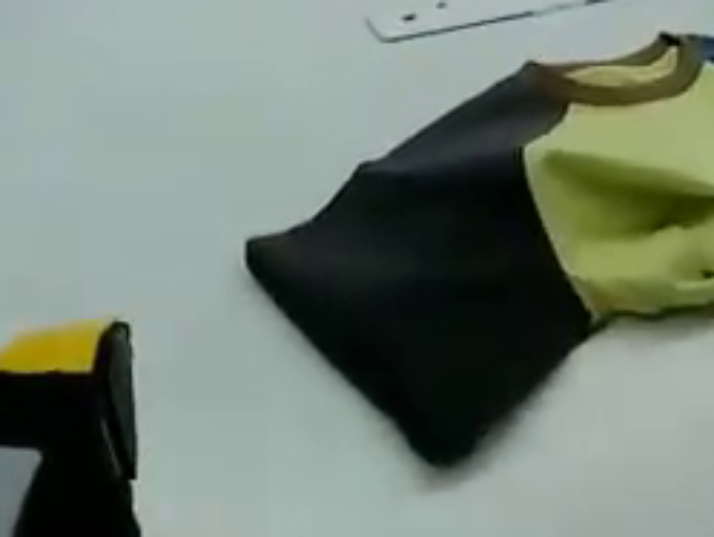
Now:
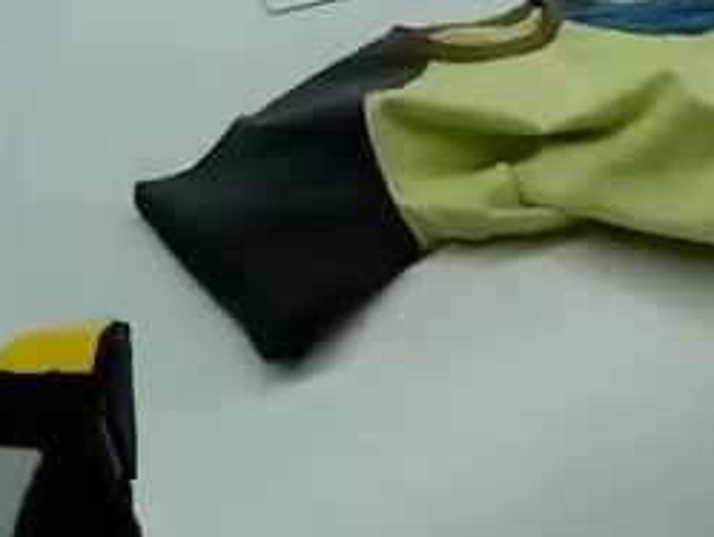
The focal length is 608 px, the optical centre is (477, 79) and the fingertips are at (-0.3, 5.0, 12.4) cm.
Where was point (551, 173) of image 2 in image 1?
out of view
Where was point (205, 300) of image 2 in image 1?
[339, 382]
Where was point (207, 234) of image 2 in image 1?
[339, 302]
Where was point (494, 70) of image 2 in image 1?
[641, 116]
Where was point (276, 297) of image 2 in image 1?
[430, 382]
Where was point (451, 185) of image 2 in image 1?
[623, 251]
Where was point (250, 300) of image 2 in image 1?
[397, 384]
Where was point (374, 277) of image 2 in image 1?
[542, 357]
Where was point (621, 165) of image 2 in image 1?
out of view
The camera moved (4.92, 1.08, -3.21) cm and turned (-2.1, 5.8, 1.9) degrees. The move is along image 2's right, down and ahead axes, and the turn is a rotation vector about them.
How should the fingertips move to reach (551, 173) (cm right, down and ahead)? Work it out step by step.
Same point in image 1: out of view, so can't triangulate
Estimated depth ≈ 26.9 cm
Right of the camera = (x − centre x) × depth / focal length = (551 − 477) × 26.9 / 608 = 3.3 cm
Down from the camera = (y − centre y) × depth / focal length = (173 − 79) × 26.9 / 608 = 4.2 cm
From the fingertips = (right, down, depth) − fingertips = (3.3, 4.2, 26.9) − (-0.3, 5.0, 12.4) = (3.6, -0.8, 14.5) cm
Would the fingertips close on that exact spot? no
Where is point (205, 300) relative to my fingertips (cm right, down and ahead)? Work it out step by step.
Same point in image 1: (339, 382)
Lens distortion: too large to triangulate
Estimated depth ≈ 23.1 cm
Right of the camera ≈ -11.8 cm
Down from the camera ≈ 9.5 cm
From the fingertips = (right, down, depth) − fingertips = (-11.8, 9.5, 23.1) − (-0.3, 5.0, 12.4) = (-11.5, 4.5, 10.7) cm
Would the fingertips close on that exact spot? no
